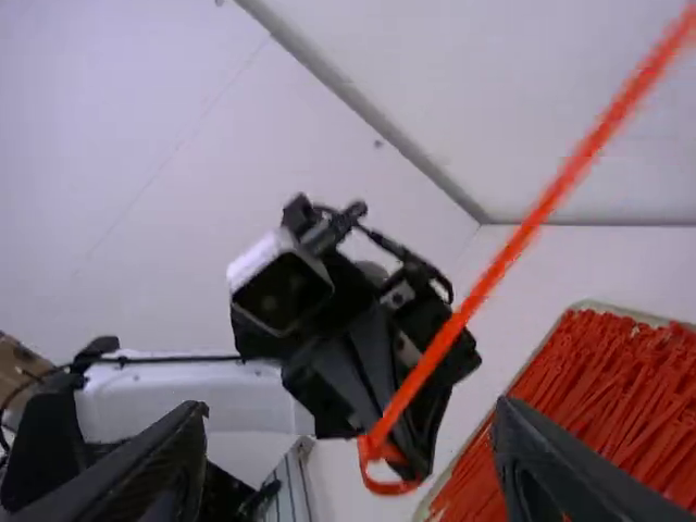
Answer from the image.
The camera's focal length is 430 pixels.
Query: What's the camera's distance to the surface at (x=314, y=17)?
Result: Around 746 mm.
Query: Can you tell if the surface at (x=487, y=228) is more than 400 mm away from the camera? Return a boolean.
Result: True
Query: How far into the scene is the surface at (x=491, y=89), counting from the camera?
Result: Around 586 mm.
Query: Please verify whether the lens is less than 800 mm from the surface at (x=675, y=424). Return a boolean.
Result: True
Query: I need the actual distance from the surface at (x=451, y=100) to the surface at (x=487, y=228), not the on-screen one.
Result: Around 354 mm.
Query: What distance is the surface at (x=451, y=100) from the camera at?
Result: Around 677 mm.
Query: Work out which of the surface at (x=585, y=332) and the surface at (x=17, y=195) is closer to the camera.
Result: The surface at (x=585, y=332).
Query: Based on this photo, what's the distance between the surface at (x=675, y=424) and the surface at (x=314, y=17)?
Result: Around 770 mm.
